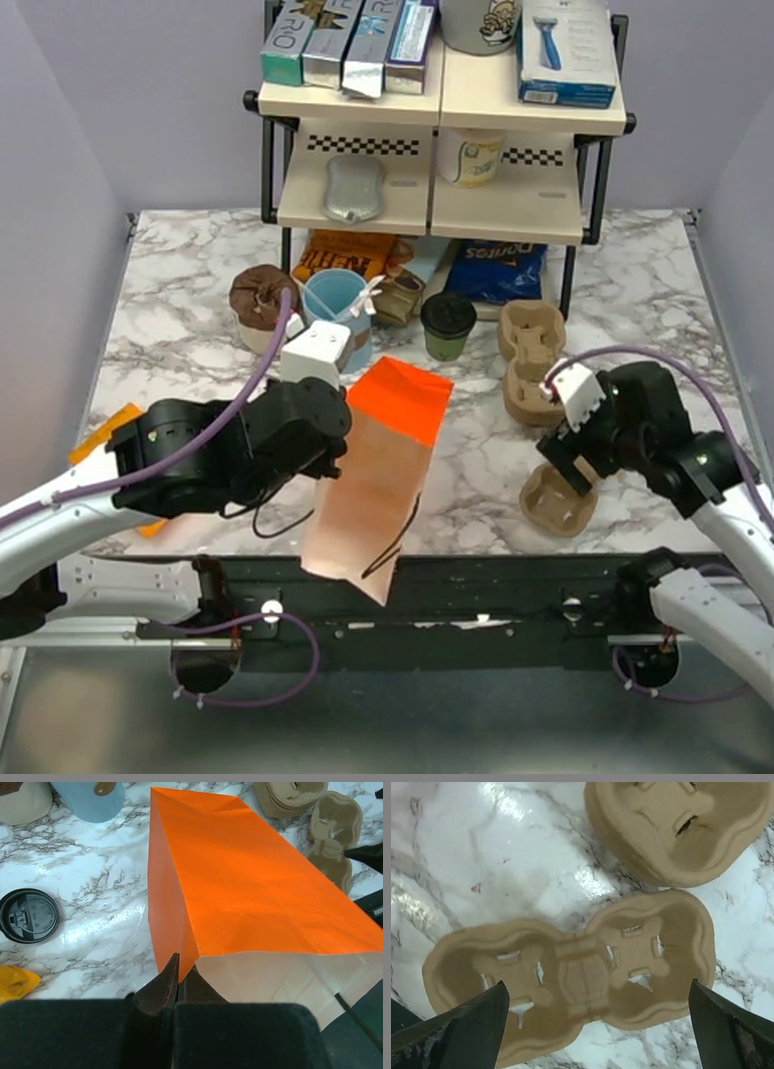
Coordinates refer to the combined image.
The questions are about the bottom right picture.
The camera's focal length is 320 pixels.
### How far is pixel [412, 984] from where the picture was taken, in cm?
about 26.1 cm

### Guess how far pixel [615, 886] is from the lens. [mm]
about 275 mm

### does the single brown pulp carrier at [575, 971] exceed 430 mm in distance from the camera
no

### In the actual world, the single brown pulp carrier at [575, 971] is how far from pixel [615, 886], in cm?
about 8.6 cm

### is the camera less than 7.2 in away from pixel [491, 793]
no

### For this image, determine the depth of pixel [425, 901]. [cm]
about 25.5 cm

